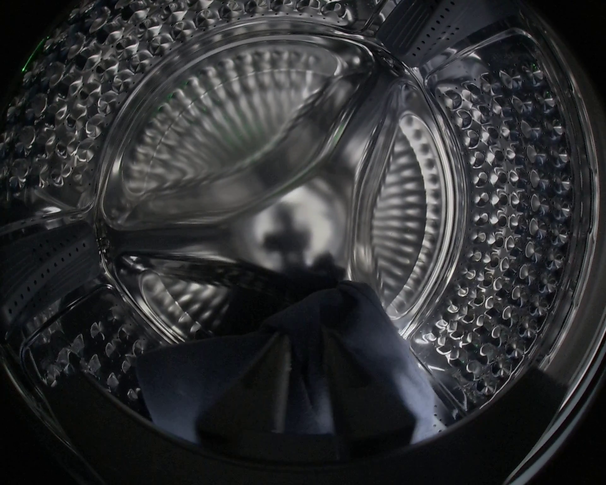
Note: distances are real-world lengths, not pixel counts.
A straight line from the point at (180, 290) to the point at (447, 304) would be 376 mm long.
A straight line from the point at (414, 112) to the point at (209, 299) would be 350 mm long.
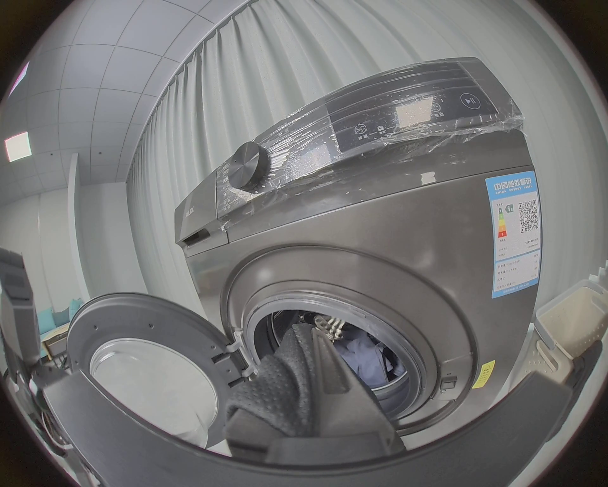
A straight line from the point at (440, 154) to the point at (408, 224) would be 66 mm long.
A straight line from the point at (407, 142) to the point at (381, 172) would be 33 mm long.
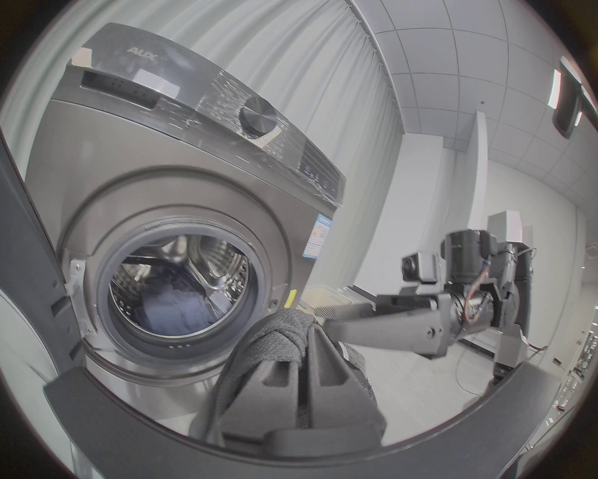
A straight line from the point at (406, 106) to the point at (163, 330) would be 3289 mm long.
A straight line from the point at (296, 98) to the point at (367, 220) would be 1661 mm long.
